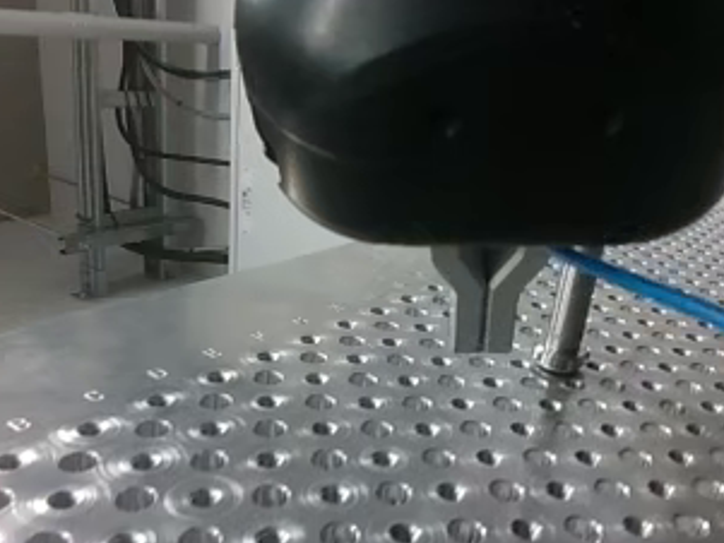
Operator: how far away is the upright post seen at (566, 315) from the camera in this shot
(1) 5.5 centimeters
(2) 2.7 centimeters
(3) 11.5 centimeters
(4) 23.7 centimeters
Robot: (4) 23.7 centimeters
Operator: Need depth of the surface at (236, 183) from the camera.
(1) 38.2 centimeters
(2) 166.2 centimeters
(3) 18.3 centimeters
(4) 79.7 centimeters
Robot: (2) 166.2 centimeters
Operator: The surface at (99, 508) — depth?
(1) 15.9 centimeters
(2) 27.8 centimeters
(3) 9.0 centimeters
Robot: (1) 15.9 centimeters
